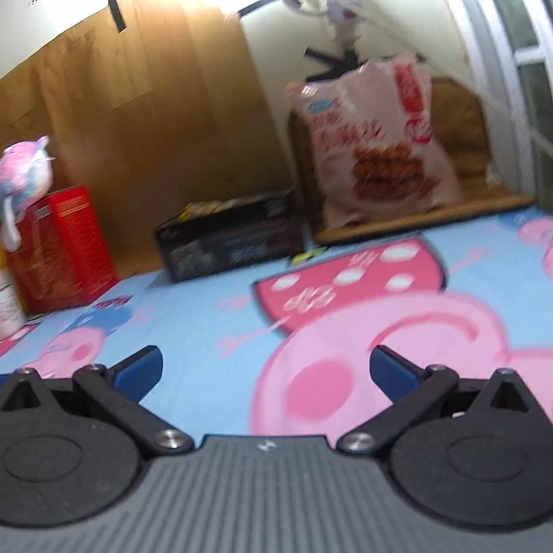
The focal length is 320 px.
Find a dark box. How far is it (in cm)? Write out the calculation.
Location: (259, 229)
Endpoints: (222, 208), (236, 267)
Size in pixels = √((236 - 222)² + (267 - 208)²) = 61 px
Real size ≈ 8.0 cm
Distance = focal length · real size / size in pixels = 320 · 8.0 / 61 = 42.0 cm
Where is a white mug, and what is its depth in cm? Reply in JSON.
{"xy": [1, 314], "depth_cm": 42.0}
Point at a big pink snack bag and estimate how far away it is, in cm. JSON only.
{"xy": [382, 166], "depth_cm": 39.4}
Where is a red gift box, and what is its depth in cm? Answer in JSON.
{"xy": [63, 267], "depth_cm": 45.4}
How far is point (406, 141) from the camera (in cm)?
37.7
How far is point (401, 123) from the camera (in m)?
0.38
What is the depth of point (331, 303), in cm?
26.4
